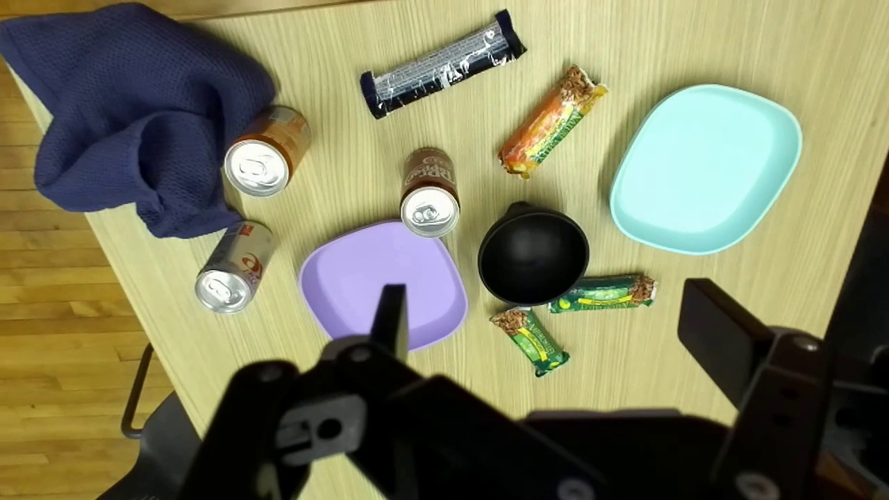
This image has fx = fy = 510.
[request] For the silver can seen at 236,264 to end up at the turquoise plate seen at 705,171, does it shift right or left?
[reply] Right
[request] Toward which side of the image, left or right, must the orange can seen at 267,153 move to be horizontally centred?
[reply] Right
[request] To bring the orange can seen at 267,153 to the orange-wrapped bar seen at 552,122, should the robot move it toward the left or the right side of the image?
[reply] Right
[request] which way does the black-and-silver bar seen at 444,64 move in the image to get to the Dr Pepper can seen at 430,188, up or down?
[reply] Down
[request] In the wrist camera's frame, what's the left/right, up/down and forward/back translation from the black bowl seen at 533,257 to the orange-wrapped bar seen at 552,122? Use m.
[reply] 0.002 m to the right, 0.135 m up, 0.101 m back
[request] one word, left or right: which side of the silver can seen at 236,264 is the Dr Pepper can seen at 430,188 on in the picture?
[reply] Right
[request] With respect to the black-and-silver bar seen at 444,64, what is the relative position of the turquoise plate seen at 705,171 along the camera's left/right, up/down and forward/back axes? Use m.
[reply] 0.289 m to the right, 0.088 m down, 0.082 m forward
